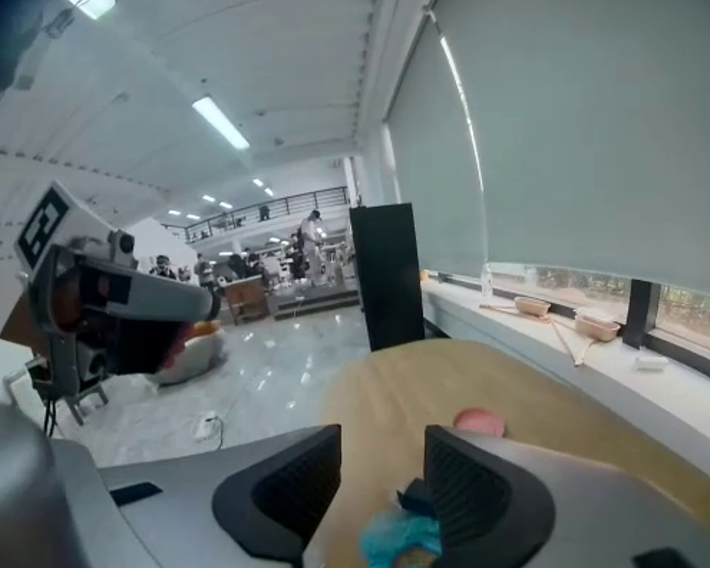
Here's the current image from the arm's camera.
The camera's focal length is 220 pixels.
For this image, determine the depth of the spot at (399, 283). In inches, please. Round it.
approximately 56 inches
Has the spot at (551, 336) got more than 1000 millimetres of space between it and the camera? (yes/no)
no
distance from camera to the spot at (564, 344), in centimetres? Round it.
approximately 51 centimetres
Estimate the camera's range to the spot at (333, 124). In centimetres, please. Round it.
approximately 315 centimetres
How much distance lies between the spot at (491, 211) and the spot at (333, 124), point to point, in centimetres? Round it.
approximately 319 centimetres
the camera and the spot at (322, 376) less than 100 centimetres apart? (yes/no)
no
